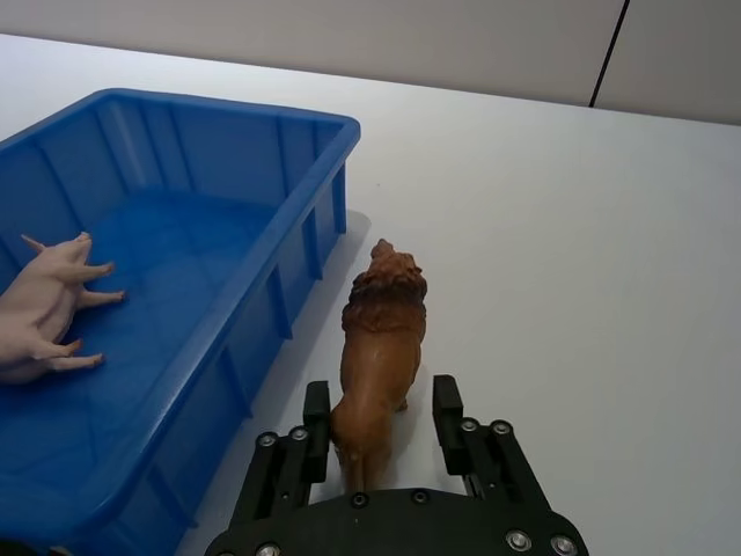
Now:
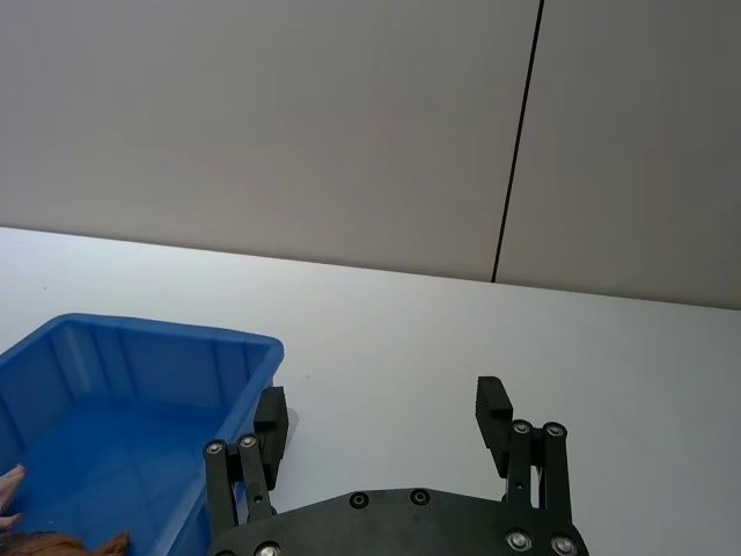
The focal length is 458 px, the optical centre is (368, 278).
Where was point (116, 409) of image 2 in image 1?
[173, 203]
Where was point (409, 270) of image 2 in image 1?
[491, 93]
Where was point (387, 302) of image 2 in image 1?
[467, 121]
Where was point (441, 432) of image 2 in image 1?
[535, 245]
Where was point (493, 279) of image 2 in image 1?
[592, 104]
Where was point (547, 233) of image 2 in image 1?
[675, 39]
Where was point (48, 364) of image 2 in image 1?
[96, 142]
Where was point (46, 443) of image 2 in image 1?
[104, 228]
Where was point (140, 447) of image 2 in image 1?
[201, 238]
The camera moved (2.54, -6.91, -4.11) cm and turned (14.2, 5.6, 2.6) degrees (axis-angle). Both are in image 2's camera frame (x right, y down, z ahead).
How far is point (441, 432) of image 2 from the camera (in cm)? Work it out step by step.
In image 1: (535, 245)
Lens distortion: small
Without the rotation = (535, 245) rotated by (-14.2, -5.6, -2.6) degrees = (488, 352)
Disparity in y = 352 - 432 = -80 px
Pixels from centre = 352 - 278 = 74 px
Depth = (focal length · move down - pixels from centre · move ahead) / disparity = (458 · (-6.91) - 74 · (-4.11)) / (-80) = (-3164.78 - (-304.14)) / (-80) = -2860.64 / (-80) = 35.8 cm
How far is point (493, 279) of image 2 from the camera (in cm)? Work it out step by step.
In image 1: (592, 104)
Lens distortion: small
Without the rotation = (592, 104) rotated by (-14.2, -5.6, -2.6) degrees = (523, 221)
Disparity in y = 221 - 279 = -58 px
Pixels from centre = 221 - 278 = -57 px
Depth = (focal length · move down - pixels from centre · move ahead) / disparity = (458 · (-6.91) - (-57) · (-4.11)) / (-58) = (-3164.78 - 234.27) / (-58) = -3399.05 / (-58) = 58.6 cm
